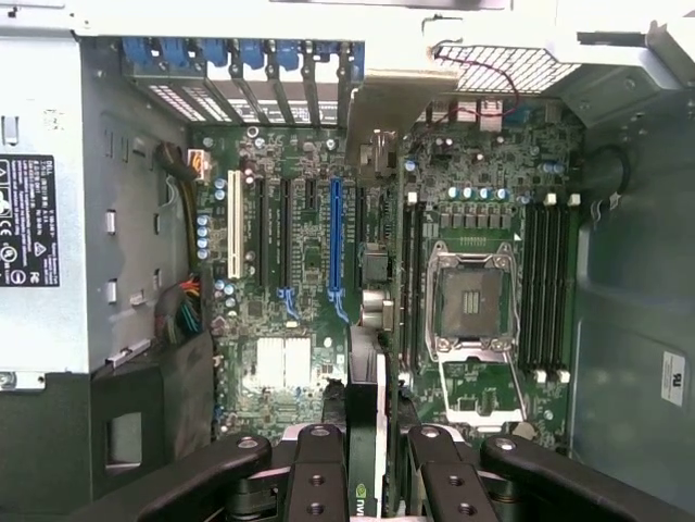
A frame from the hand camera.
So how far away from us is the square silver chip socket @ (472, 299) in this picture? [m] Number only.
0.362
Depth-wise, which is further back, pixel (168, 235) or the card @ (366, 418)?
pixel (168, 235)
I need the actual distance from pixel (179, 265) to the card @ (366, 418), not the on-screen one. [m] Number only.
0.257
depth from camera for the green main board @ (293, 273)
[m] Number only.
0.357
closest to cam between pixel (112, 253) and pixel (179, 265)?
pixel (112, 253)
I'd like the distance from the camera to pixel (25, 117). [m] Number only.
0.203
